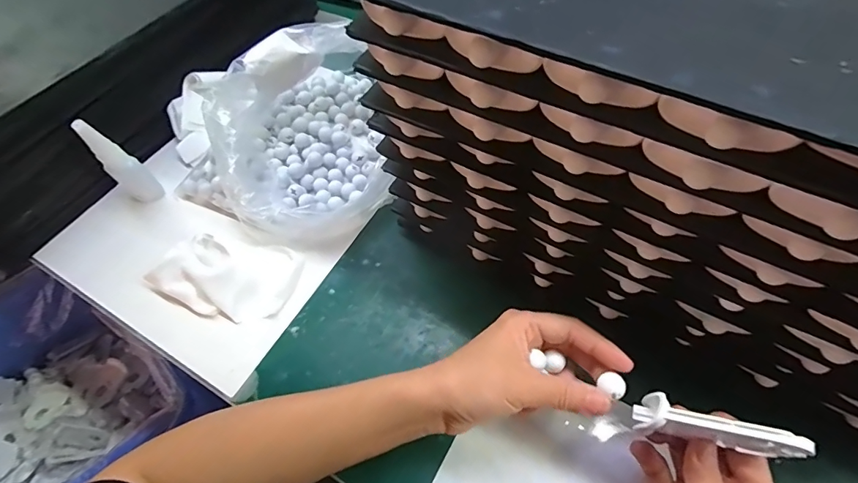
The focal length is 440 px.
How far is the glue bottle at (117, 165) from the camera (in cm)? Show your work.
Endpoints: (76, 119), (157, 200)
Real span ≈ 11.4 cm
Span in the image = √((157 − 76)² + (200 − 119)²) = 115 px
Distance = focal length × real span / span in the image = 440 × 11.4 / 115 = 43.6 cm
